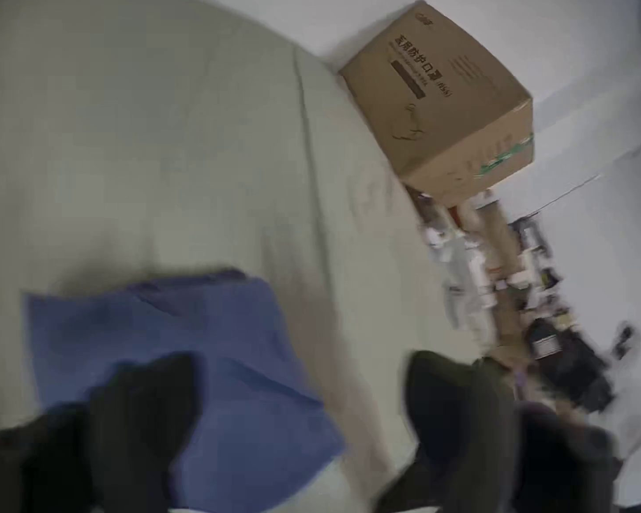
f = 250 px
Relative to the camera, the point at (196, 150) sits at a depth of 259 millimetres.
Along the camera's viewing axis, the point at (384, 89) is 747 millimetres out.
The point at (168, 136) lies at roughly 235 millimetres from the camera.
The point at (231, 87) is at a depth of 346 millimetres.
The direct distance between the point at (172, 317) and the point at (231, 87) works out to 385 millimetres.
